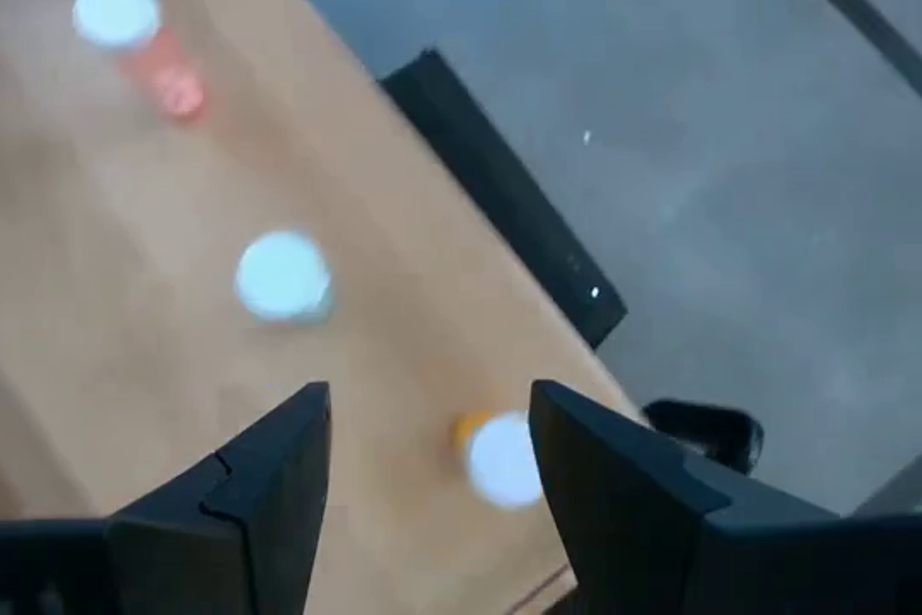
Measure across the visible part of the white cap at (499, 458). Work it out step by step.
Physical size ≈ 2.6 cm
Opposite edges: (491, 420), (511, 508)
Size in the image = √((511 − 491)² + (508 − 420)²) = 90 px
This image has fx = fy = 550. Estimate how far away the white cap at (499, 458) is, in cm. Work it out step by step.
Depth = focal length × physical size / size in the image = 550 × 2.6 / 90 = 15.9 cm
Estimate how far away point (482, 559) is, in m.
0.224
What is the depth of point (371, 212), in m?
0.241
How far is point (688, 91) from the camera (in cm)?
128.6
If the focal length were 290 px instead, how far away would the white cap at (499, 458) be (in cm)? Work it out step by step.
Depth = focal length × physical size / size in the image = 290 × 2.6 / 90 = 8.4 cm
